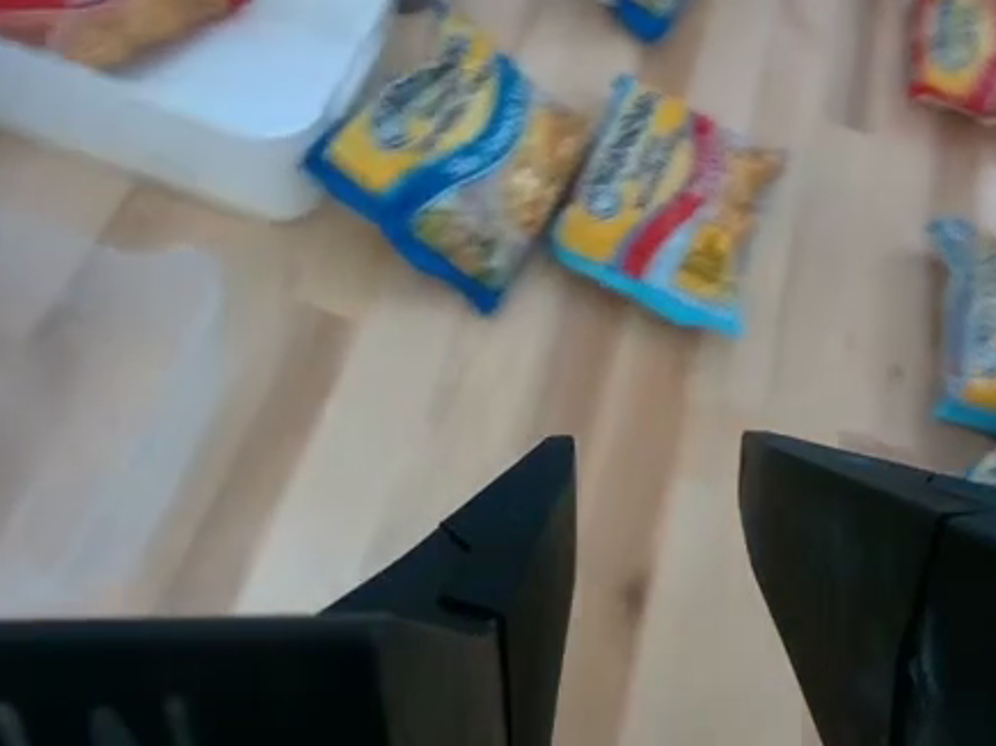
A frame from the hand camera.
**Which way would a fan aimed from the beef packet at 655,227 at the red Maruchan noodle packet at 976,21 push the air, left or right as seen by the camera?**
right

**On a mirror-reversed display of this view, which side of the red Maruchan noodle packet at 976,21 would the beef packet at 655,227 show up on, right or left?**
right

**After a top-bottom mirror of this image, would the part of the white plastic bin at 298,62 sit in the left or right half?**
left

